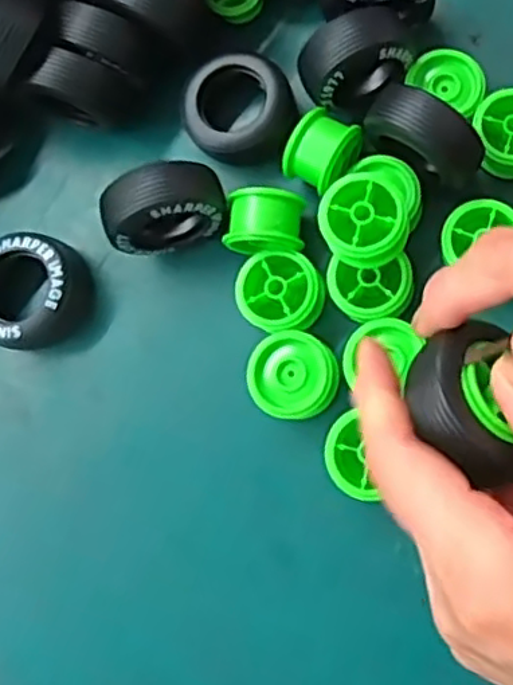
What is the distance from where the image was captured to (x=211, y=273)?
0.356 meters

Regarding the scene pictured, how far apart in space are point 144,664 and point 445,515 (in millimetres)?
173

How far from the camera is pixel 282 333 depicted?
0.316 m

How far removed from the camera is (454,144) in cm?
28.9

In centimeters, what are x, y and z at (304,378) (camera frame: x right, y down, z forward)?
(2.0, 1.2, 31.1)

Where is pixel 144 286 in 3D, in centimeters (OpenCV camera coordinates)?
(-4.9, -2.8, 36.0)

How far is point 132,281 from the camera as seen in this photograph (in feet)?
1.185

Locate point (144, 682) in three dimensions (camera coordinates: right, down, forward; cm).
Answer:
(-4.0, 12.7, 33.1)

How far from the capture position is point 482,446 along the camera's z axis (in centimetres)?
22.9

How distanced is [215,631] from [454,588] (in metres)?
0.151

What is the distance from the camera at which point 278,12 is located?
1.161ft

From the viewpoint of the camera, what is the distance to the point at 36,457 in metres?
0.356

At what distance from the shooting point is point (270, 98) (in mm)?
330

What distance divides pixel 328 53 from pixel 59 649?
26.0cm

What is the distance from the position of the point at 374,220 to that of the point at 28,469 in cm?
18.2

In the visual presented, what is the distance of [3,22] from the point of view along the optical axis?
321 mm
